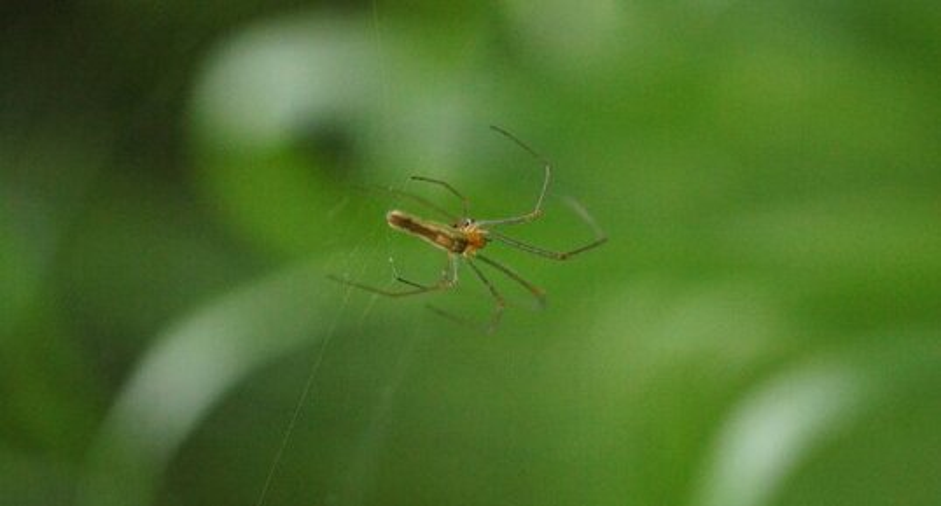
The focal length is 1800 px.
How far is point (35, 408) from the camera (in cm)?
21.0
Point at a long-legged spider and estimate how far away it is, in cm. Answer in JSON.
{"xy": [474, 238], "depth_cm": 18.3}
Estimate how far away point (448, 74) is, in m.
0.212
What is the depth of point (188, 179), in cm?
20.9
